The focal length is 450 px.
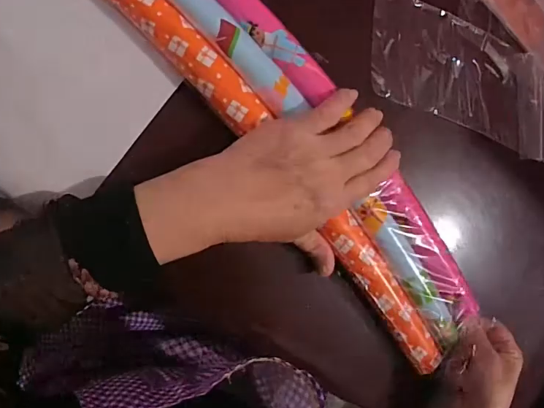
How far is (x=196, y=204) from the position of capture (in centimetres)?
28.8

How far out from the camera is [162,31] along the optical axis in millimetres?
306

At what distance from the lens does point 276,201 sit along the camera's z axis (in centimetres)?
30.3

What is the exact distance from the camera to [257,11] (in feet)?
1.057

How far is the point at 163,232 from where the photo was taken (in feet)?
0.919

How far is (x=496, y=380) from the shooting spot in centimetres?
34.3

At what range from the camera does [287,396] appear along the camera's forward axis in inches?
12.66

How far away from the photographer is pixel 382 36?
1.242ft

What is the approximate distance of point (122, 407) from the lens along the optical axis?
250 millimetres
